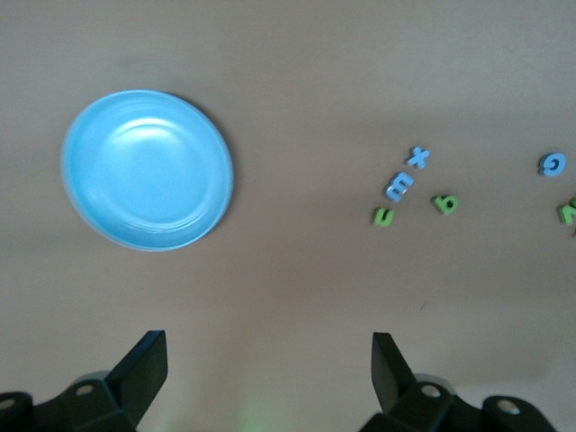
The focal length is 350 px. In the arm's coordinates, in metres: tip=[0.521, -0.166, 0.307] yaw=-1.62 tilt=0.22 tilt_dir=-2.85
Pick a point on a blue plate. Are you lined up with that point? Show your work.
Blue plate: at (148, 177)
Where the gripper would land: (265, 197)
Error right in the image: about -0.148 m
Error up in the image: about 0.032 m
Image right, in the arm's axes = (cos(yaw), sin(yaw)) = (cos(-1.62), sin(-1.62)) = (-0.049, -0.999)
Image up, in the arm's axes = (-sin(yaw), cos(yaw)) = (0.999, -0.049)
Move = error right * image right + error up * image up = -0.148 * (-0.049, -0.999) + 0.032 * (0.999, -0.049) = (0.039, 0.146) m
Target = tip + move = (0.521, -0.166) + (0.039, 0.146) = (0.560, -0.020) m
Distance to move = sqrt(0.039^2 + 0.146^2) = 0.151 m
Lined up (within 0.02 m)? 0.151 >= 0.02, so no
